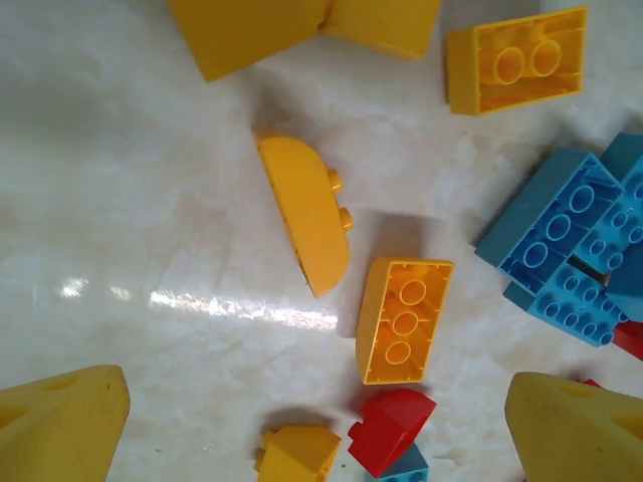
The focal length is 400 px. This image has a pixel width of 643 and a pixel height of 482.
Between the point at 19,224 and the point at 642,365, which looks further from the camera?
the point at 642,365

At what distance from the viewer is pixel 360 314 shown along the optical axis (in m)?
0.20

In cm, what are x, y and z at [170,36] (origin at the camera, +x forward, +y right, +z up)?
(14.0, -5.2, 7.4)

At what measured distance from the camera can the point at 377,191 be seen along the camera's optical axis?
0.18m

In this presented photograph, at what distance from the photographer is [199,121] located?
0.15m

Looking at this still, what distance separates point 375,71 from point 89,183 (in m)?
0.12

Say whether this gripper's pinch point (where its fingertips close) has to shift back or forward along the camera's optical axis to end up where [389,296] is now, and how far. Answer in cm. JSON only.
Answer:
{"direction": "forward", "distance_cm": 9.0}

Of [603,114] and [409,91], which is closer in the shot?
[409,91]

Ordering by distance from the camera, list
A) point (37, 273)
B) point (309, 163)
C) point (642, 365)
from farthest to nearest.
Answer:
1. point (642, 365)
2. point (37, 273)
3. point (309, 163)

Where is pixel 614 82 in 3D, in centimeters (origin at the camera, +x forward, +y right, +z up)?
(18.7, 14.3, 7.7)

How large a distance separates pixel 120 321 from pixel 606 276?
24.3 centimetres

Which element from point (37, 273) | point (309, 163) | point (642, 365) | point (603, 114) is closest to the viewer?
point (309, 163)

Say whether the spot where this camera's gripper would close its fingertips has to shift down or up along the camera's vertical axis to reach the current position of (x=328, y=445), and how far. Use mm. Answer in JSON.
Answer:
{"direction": "down", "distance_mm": 72}

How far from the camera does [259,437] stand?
0.21 metres

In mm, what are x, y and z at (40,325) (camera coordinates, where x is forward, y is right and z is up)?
(165, -116, -34)

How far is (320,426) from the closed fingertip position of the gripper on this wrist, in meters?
0.14

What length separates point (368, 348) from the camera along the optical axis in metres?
0.18

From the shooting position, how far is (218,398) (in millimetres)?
199

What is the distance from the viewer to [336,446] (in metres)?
0.21

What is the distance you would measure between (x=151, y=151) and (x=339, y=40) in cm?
8.4

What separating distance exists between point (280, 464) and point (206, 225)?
126 millimetres

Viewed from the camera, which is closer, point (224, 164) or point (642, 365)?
point (224, 164)

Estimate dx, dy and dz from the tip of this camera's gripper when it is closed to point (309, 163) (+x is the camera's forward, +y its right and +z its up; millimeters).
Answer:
(41, -2, 62)

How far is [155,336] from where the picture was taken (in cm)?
17.9

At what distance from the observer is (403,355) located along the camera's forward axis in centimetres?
19.0

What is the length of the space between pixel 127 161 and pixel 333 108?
8.4 centimetres

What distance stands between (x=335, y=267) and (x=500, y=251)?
0.09 meters
